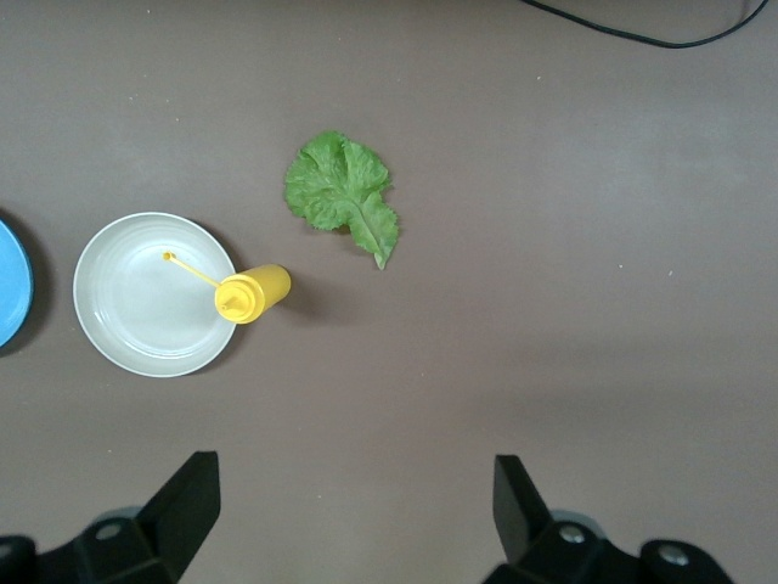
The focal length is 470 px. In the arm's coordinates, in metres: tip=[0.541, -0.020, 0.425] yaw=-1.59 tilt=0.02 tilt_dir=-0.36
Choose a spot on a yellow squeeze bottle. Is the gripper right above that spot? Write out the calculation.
Yellow squeeze bottle: pixel (253, 295)
Spot straight below the gripper: (377, 308)
Error right in the picture ≈ -0.112 m
Error up in the picture ≈ 0.034 m
Picture right, in the arm's axes = (cos(yaw), sin(yaw)) = (cos(-1.59), sin(-1.59)) = (-0.019, -1.000)
Picture up, in the arm's axes = (-sin(yaw), cos(yaw)) = (1.000, -0.019)
Move = error right × picture right + error up × picture up = -0.112 × (-0.019, -1.000) + 0.034 × (1.000, -0.019) = (0.036, 0.111) m
New position = tip + move = (0.541, -0.020) + (0.036, 0.111) = (0.577, 0.091) m
Distance to move = √(0.036² + 0.111²) = 0.117 m
Lined up (within 0.02 m)? 0.117 ≥ 0.02, so no
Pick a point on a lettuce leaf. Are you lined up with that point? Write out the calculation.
Lettuce leaf: pixel (342, 194)
Spot straight below the gripper: (377, 308)
Error right in the picture ≈ -0.039 m
Error up in the picture ≈ 0.139 m
Picture right, in the arm's axes = (cos(yaw), sin(yaw)) = (cos(-1.59), sin(-1.59)) = (-0.019, -1.000)
Picture up, in the arm's axes = (-sin(yaw), cos(yaw)) = (1.000, -0.019)
Move = error right × picture right + error up × picture up = -0.039 × (-0.019, -1.000) + 0.139 × (1.000, -0.019) = (0.140, 0.036) m
New position = tip + move = (0.541, -0.020) + (0.140, 0.036) = (0.681, 0.016) m
Distance to move = √(0.140² + 0.036²) = 0.145 m
Lined up (within 0.02 m)? 0.145 ≥ 0.02, so no
